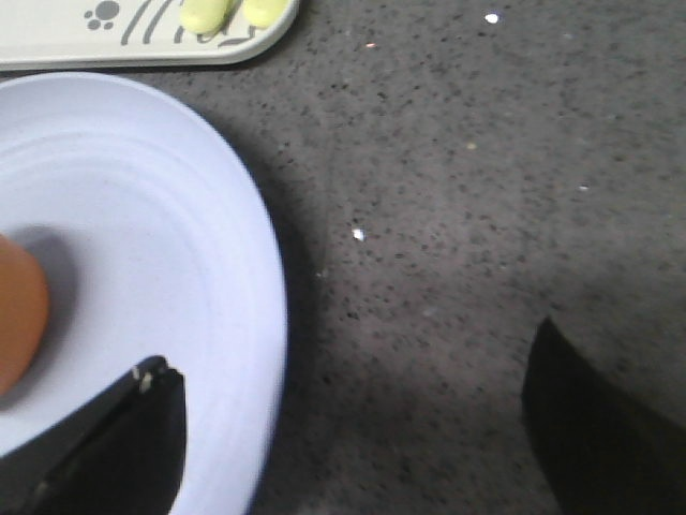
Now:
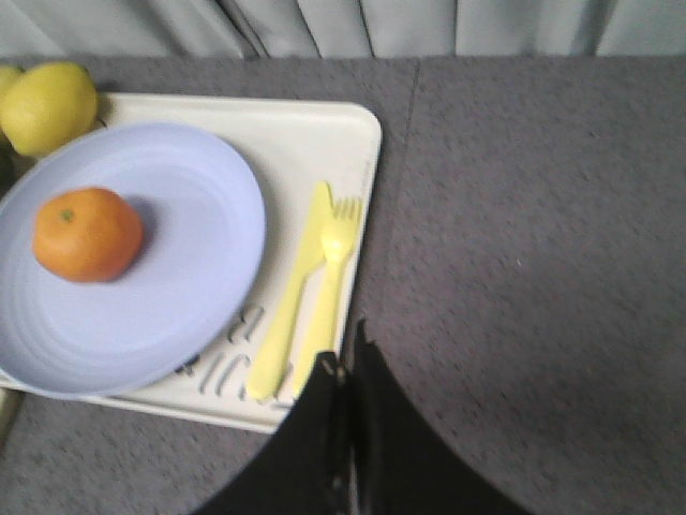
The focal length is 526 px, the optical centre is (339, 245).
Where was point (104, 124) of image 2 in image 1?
out of view
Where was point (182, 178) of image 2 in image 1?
out of view
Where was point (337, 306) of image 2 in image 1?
out of view
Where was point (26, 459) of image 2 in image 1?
out of view
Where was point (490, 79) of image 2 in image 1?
out of view
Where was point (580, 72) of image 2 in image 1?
out of view
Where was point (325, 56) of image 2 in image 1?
out of view
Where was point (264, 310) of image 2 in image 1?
out of view
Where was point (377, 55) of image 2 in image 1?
out of view
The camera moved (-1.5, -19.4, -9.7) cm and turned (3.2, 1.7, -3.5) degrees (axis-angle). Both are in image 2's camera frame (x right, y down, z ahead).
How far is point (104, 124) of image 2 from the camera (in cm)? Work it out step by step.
Same point in image 1: out of view, so can't triangulate
Estimated depth ≈ 47.7 cm
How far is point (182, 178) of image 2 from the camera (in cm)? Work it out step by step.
Same point in image 1: out of view, so can't triangulate
Estimated depth ≈ 43.7 cm
